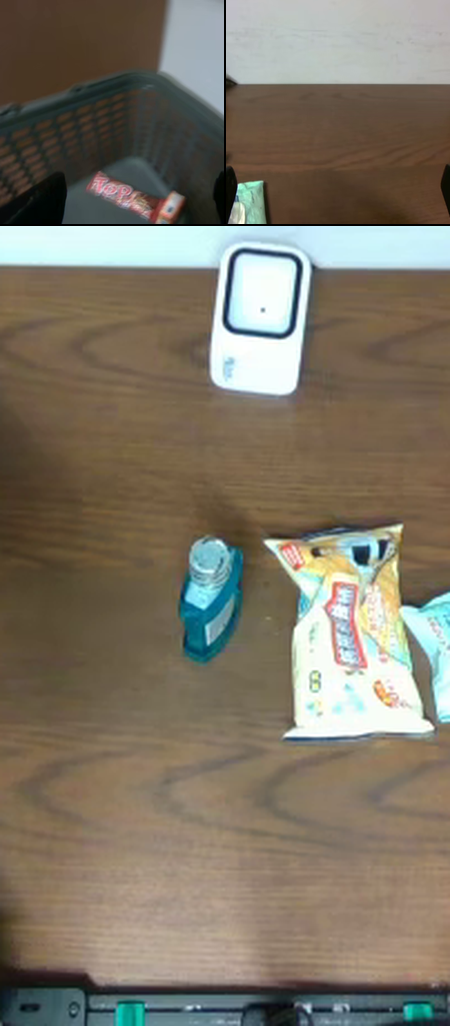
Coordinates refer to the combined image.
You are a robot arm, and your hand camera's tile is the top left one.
what correction lines the end effector up with the candy bar wrapper near [135, 198]? horizontal and vertical
Measure in centimetres. Answer: Left: 0.5 cm, down: 29.9 cm.
What forward advance puts the fingertips level with the candy bar wrapper near [135, 198]? Measure in centimetres. Answer: 24.8 cm.
